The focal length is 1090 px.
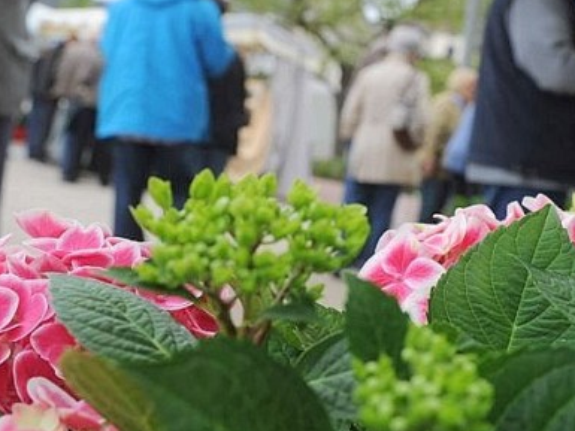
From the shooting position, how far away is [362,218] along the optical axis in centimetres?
48

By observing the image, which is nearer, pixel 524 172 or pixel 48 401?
pixel 48 401

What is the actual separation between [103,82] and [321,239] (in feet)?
17.3

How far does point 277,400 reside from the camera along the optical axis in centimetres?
37

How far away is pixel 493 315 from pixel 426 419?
223mm

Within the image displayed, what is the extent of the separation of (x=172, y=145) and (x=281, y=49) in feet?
28.1

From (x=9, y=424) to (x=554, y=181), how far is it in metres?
3.29

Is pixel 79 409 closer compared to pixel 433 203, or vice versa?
pixel 79 409

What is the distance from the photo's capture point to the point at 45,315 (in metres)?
0.57

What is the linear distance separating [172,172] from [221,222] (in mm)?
5337

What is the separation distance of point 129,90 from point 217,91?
1007mm

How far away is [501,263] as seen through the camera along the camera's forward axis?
0.57 meters

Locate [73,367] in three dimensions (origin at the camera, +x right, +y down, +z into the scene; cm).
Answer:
(-8, 6, 41)

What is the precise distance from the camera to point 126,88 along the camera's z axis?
5362 millimetres

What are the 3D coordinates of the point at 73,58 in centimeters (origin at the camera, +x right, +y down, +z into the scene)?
(-243, -178, 1245)

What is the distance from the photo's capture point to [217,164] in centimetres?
653

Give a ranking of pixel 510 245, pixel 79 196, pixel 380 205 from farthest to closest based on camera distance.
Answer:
1. pixel 79 196
2. pixel 380 205
3. pixel 510 245

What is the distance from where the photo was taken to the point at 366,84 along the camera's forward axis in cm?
729

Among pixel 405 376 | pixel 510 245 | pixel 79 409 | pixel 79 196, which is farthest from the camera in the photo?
pixel 79 196

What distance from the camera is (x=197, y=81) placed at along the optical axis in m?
5.47

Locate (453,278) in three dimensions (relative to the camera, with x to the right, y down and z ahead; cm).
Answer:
(9, 3, 57)

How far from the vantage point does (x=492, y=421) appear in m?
0.40

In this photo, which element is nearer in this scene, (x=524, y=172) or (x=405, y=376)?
(x=405, y=376)
